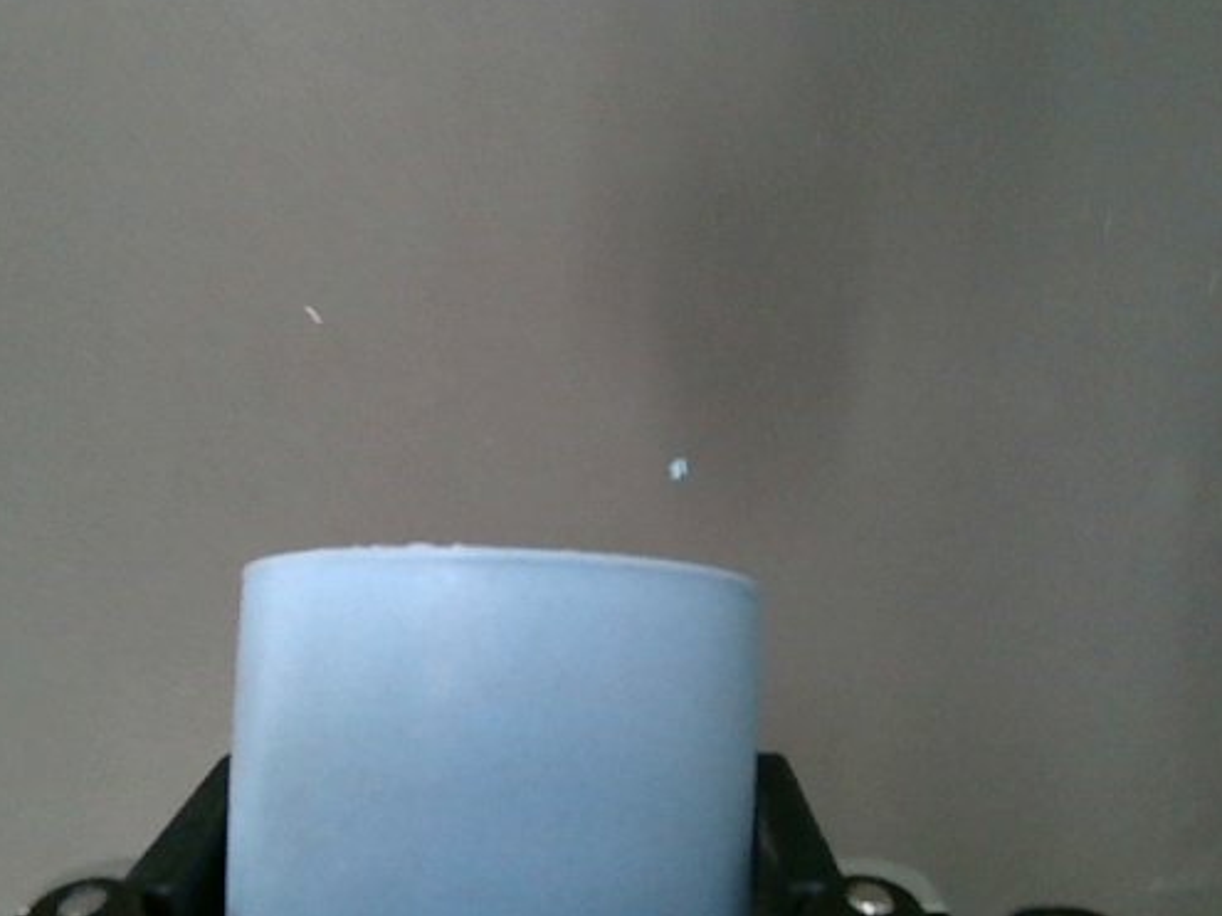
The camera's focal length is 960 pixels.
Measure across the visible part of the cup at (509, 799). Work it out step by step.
Physical size ≈ 6.8 cm
Endpoints: (230, 799), (751, 799)
Size in the image = 751 - 230 = 521 px
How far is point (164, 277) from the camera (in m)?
0.36
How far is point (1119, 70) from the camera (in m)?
0.36
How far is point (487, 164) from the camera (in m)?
0.36
